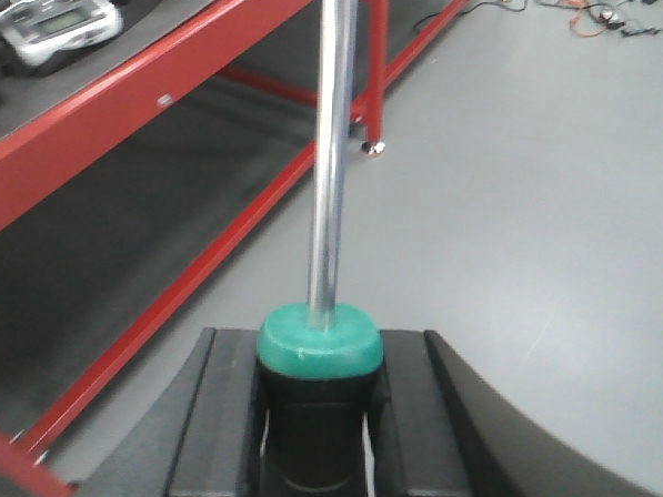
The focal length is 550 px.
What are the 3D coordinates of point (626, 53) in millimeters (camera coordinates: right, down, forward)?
(1173, -777, 2188)

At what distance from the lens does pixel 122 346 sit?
4.012 feet

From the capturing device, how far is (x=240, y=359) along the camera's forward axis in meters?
0.101

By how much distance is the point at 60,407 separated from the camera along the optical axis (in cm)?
112.5

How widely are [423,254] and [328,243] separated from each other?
1.469 metres

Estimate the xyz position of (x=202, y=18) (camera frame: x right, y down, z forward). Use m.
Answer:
(-0.223, -0.400, 0.936)

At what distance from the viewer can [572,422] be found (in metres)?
1.225

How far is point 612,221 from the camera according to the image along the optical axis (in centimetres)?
159.5

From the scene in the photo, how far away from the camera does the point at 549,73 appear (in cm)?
211.9

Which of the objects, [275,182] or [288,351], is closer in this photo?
[288,351]

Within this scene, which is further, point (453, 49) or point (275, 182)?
point (453, 49)

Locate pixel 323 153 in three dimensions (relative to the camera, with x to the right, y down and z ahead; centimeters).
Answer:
(-0.1, -1.6, 9.0)

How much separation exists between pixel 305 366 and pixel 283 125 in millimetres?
1908

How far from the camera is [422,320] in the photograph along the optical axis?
55.22 inches

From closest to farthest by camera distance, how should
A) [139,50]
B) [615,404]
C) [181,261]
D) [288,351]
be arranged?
[288,351] → [139,50] → [615,404] → [181,261]

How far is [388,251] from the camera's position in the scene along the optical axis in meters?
1.554

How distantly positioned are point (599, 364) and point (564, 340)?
8.8 centimetres

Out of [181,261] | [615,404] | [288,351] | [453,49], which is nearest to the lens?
[288,351]

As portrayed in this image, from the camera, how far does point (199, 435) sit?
0.083 meters

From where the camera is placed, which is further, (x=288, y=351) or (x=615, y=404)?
(x=615, y=404)

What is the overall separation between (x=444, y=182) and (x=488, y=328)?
1.758 ft

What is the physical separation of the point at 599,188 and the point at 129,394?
1.438 m

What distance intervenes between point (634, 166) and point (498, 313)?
754mm
